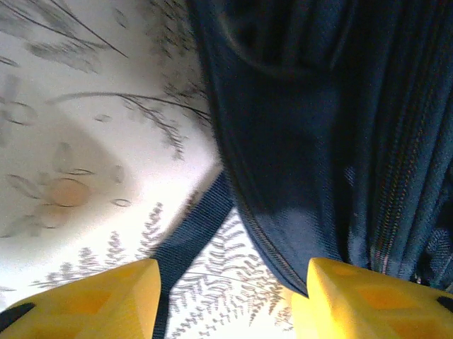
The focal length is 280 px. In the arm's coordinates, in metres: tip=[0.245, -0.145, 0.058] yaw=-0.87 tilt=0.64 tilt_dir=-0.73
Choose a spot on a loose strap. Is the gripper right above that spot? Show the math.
Loose strap: pixel (185, 246)
Going straight down, the gripper lands at: (175, 216)
Error right in the image ≈ 0.004 m
Error up in the image ≈ -0.019 m
Image right, in the arm's axes = (cos(yaw), sin(yaw)) = (cos(-0.87), sin(-0.87)) = (0.645, -0.764)
Image up, in the arm's axes = (-sin(yaw), cos(yaw)) = (0.764, 0.645)
Move = error right · image right + error up · image up = 0.004 · (0.645, -0.764) + (-0.019) · (0.764, 0.645) = (-0.012, -0.015) m
New position = tip + move = (0.245, -0.145) + (-0.012, -0.015) = (0.233, -0.160) m
Distance to move = √((-0.012)² + (-0.015)²) = 0.019 m
Lined up (within 0.02 m)? 0.019 < 0.02, so yes
